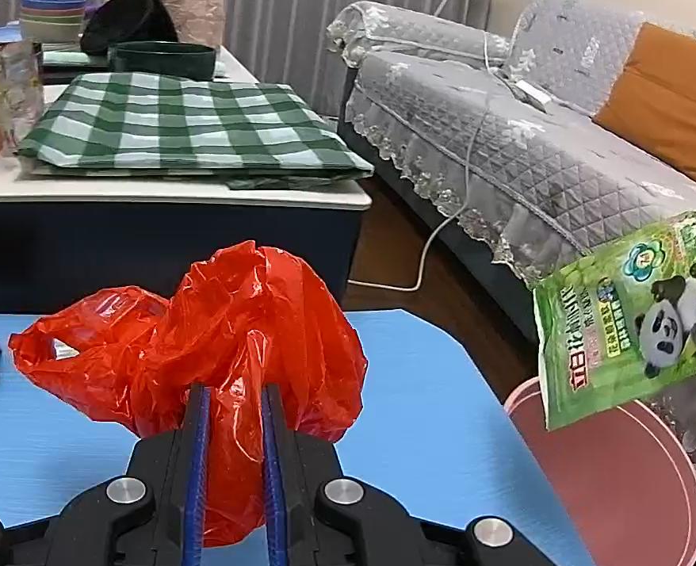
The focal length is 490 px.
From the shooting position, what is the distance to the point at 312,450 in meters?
0.095

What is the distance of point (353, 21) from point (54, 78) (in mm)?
1315

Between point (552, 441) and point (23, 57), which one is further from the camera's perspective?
point (552, 441)

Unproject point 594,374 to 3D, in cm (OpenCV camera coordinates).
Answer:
(13.1, 4.6, 23.0)

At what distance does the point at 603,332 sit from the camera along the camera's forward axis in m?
0.236

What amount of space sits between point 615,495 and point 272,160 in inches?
19.66

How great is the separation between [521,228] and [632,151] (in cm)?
45.5

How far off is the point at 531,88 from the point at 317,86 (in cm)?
117.2

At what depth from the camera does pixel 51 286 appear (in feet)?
0.992

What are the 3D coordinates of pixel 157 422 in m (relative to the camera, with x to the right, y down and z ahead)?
(-0.053, 0.041, 0.129)

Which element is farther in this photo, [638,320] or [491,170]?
[491,170]

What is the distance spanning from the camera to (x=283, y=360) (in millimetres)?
127

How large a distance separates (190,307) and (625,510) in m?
0.532

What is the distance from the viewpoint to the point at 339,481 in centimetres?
8.2

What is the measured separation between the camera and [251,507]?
0.112 m

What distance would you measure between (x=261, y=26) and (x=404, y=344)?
1942mm

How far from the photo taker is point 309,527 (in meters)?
0.074

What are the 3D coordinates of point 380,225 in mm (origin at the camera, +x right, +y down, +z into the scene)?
(89, -154, 1316)

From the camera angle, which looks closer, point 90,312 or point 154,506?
point 154,506

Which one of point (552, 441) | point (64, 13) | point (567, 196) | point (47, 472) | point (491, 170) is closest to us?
point (47, 472)

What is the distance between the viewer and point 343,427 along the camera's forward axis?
0.494ft

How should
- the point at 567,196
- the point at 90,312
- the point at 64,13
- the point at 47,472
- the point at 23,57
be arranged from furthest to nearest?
the point at 567,196 → the point at 64,13 → the point at 23,57 → the point at 47,472 → the point at 90,312

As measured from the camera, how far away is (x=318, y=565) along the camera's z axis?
0.217 feet
